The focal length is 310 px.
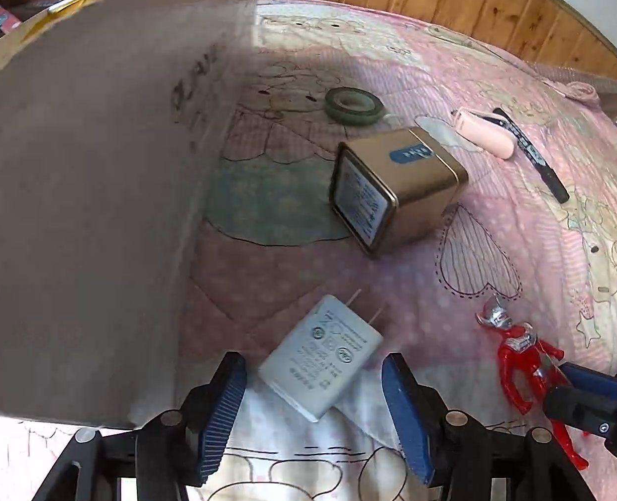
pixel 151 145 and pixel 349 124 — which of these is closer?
pixel 151 145

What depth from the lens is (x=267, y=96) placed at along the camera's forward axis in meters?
0.231

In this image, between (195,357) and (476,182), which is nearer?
(195,357)

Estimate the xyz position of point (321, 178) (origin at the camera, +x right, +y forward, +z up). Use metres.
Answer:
(0.008, 0.182, 0.044)

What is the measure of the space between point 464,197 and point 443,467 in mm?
178

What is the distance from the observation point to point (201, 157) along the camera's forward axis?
0.461 feet

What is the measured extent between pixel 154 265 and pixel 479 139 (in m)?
0.263

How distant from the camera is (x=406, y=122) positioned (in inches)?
9.12

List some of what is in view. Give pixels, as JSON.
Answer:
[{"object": "cardboard box wall", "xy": [64, 221]}]

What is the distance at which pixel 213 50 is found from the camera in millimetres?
124

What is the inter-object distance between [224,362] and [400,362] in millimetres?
65

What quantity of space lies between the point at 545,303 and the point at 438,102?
21.5 cm

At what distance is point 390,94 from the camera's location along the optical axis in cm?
25.6

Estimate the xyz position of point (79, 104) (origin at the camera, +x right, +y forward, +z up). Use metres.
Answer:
(-0.043, 0.041, 0.029)

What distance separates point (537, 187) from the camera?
215mm

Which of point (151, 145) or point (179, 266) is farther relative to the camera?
point (179, 266)

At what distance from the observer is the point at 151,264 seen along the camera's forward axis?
91 mm

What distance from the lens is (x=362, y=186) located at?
5.34 inches
